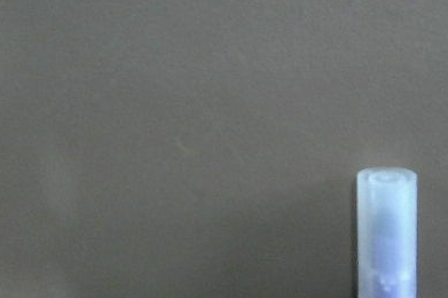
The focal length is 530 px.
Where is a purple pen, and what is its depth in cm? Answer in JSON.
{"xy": [387, 189], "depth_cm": 13.6}
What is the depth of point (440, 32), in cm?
14.0
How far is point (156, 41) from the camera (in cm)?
14.1
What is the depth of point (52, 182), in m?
0.147
